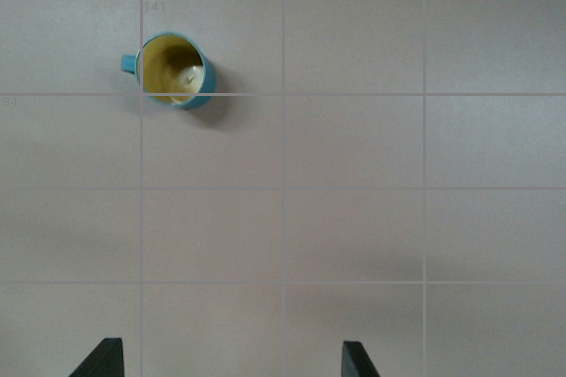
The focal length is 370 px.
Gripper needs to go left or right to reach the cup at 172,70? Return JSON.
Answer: {"answer": "left"}
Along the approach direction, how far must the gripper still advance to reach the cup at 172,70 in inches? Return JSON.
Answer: {"answer_in": 14.8}
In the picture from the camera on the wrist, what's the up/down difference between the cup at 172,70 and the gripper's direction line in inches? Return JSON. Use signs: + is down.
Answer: {"down_in": -8.4}
